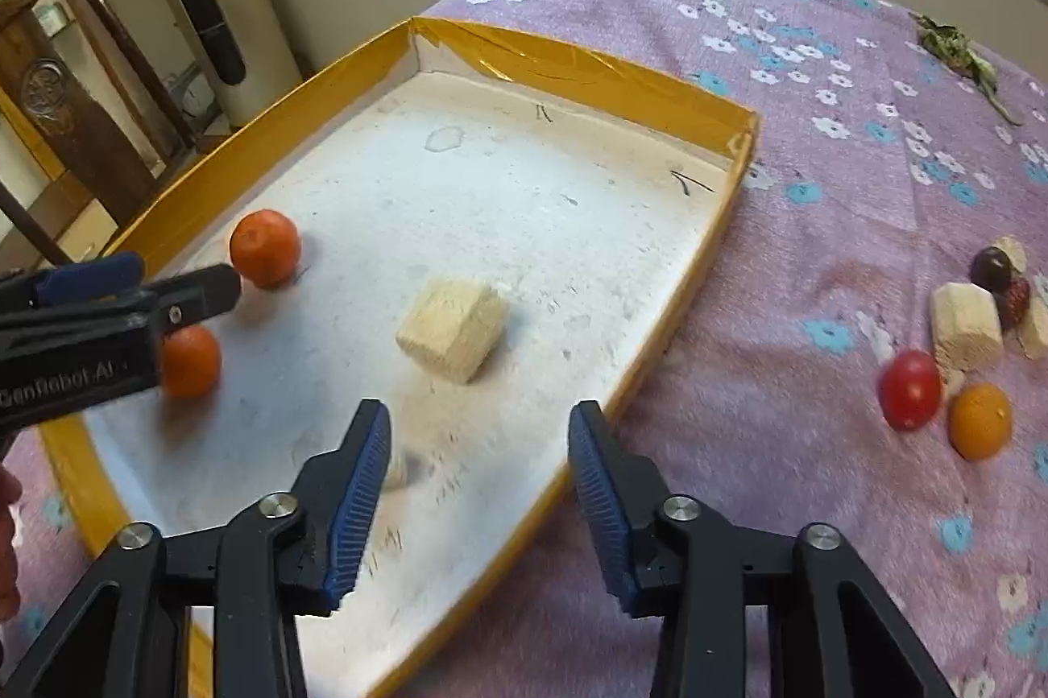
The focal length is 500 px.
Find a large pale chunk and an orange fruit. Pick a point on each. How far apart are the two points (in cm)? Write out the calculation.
Large pale chunk: pixel (453, 323), depth ≈ 16.7 cm
Orange fruit: pixel (265, 239), depth ≈ 20.9 cm
Difference in the image plane ≈ 9.3 cm
Depth difference = 20.9 - 16.7 = 4.2 cm
Distance = sqrt(difference in the image plane^2 + depth difference^2) = sqrt(9.3^2 + 4.2^2) = 10.2 cm
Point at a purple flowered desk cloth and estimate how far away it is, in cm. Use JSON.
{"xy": [887, 170], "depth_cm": 21.3}
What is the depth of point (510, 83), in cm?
28.8
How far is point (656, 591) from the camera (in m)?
0.07
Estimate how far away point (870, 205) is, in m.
0.20
